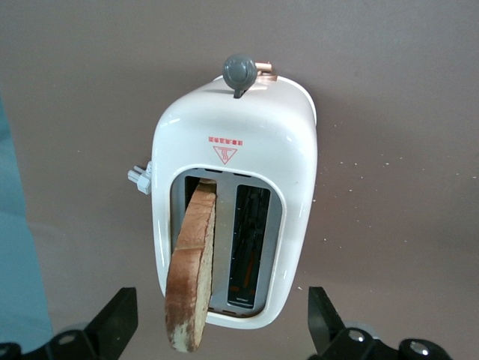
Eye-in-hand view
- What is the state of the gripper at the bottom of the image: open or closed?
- Open
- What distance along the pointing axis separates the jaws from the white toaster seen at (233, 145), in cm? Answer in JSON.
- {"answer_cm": 4.3}
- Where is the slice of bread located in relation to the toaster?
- The slice of bread is partly in the left slot of the toaster.
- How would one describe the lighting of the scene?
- Moderate and fairly even, with soft shadows
